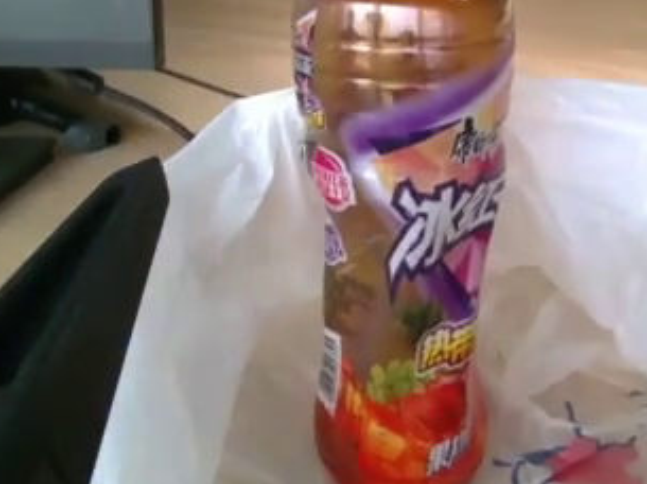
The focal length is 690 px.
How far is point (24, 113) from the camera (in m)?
0.574
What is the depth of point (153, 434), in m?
0.192
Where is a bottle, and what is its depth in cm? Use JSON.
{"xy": [404, 24], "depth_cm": 17.5}
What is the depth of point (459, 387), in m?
0.228
